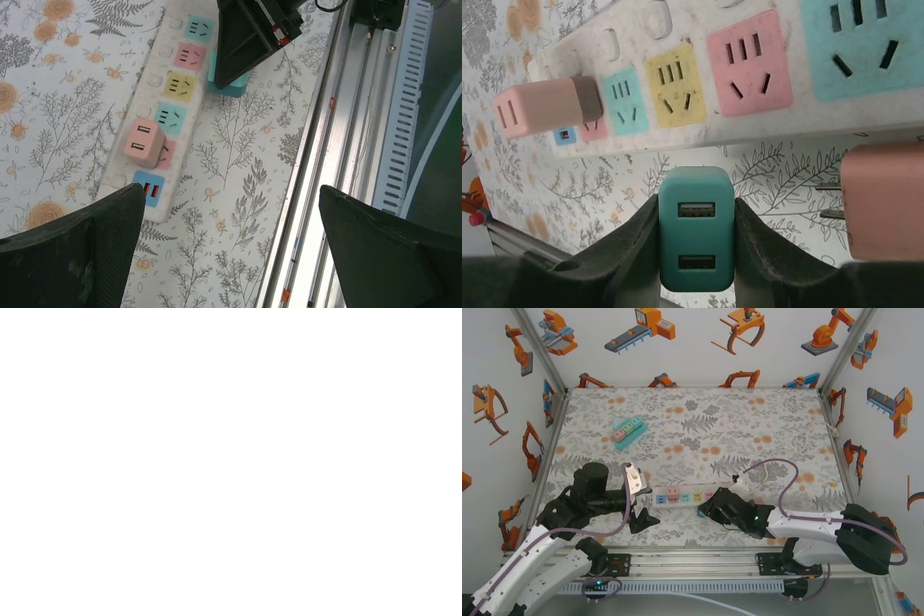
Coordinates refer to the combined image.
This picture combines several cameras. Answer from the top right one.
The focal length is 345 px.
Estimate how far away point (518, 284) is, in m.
0.04
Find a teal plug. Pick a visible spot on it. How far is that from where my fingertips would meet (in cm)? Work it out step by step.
Where the fingertips would meet: at (698, 205), depth: about 14.9 cm
Teal plug: at (696, 250), depth: about 11.7 cm
Forward = object depth - fingertip depth = 11.7 - 14.9 = -3.2 cm
Right of the fingertips: about -0.1 cm
Down from the fingertips: about 1.1 cm
Straight-line distance = sqrt(forward^2 + right^2 + down^2) = sqrt((-3.2)^2 + (-0.1)^2 + 1.1^2) = 3.4 cm
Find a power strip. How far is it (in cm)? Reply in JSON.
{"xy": [771, 66], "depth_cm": 12.1}
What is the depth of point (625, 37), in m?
0.17
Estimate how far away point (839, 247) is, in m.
0.16
